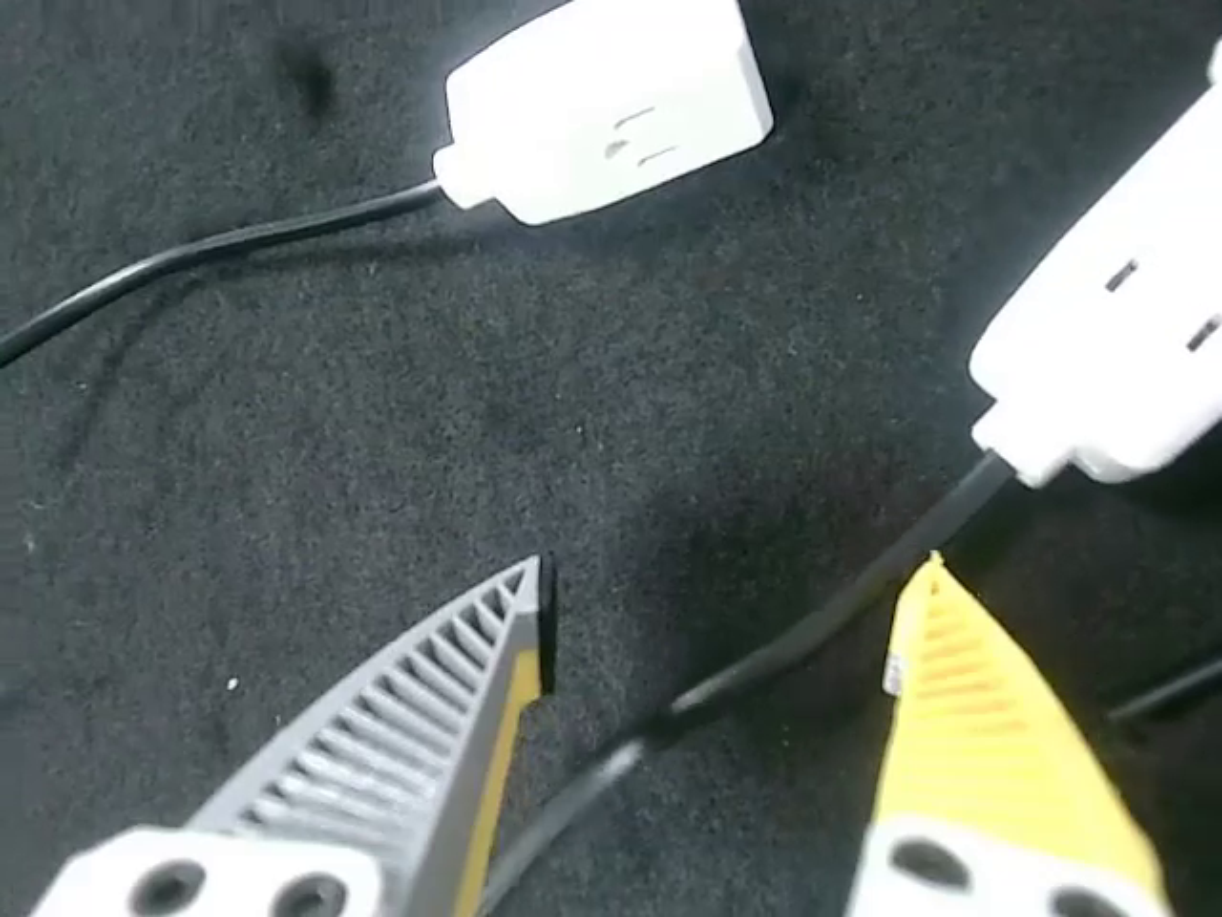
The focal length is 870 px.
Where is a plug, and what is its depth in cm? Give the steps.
Pixel: (604, 100)
Endpoints: (433, 163), (749, 41)
Apparent size = √((749 - 433)² + (163 - 41)²) = 339 px
True size ≈ 5.5 cm
Distance = focal length · true size / apparent size = 870 · 5.5 / 339 = 14.1 cm
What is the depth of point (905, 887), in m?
0.070
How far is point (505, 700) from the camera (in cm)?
10.3
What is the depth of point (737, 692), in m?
0.139
